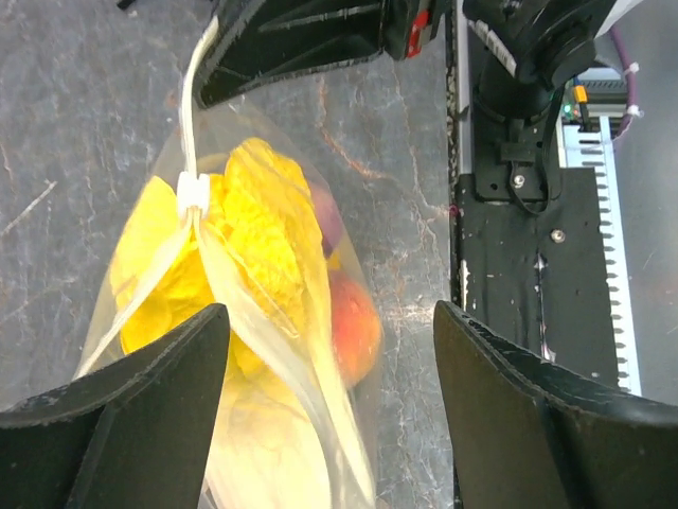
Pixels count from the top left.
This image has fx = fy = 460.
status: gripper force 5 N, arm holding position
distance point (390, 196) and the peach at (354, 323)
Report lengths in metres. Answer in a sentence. It comes to 0.117m.
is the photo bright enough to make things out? yes, it's well lit
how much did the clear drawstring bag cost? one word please unknown
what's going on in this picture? a clear drawstring bag holding something crumpled and yellow and a few round, fruit-like things is on a scuffed grey surface, with black gripper fingers in front and black robot parts nearby.
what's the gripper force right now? 5 N
